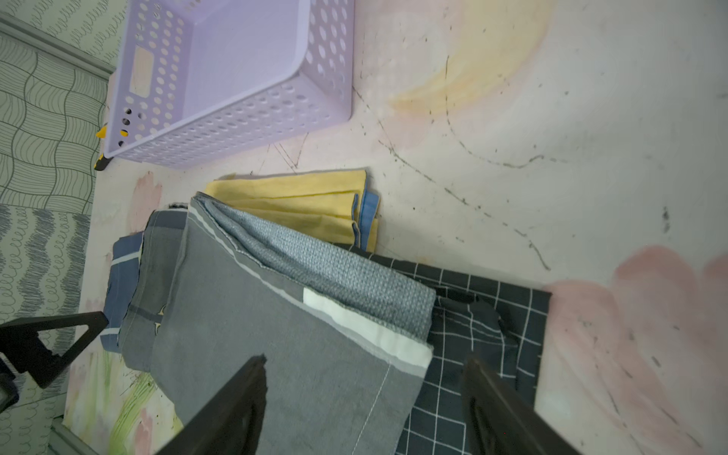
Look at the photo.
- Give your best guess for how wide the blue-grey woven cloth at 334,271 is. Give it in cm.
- 3.2cm.
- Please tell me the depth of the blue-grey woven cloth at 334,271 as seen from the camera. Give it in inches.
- 7.0in.
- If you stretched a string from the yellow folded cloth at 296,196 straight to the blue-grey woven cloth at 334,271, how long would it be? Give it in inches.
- 4.1in.
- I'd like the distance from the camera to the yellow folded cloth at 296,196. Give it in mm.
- 253mm.
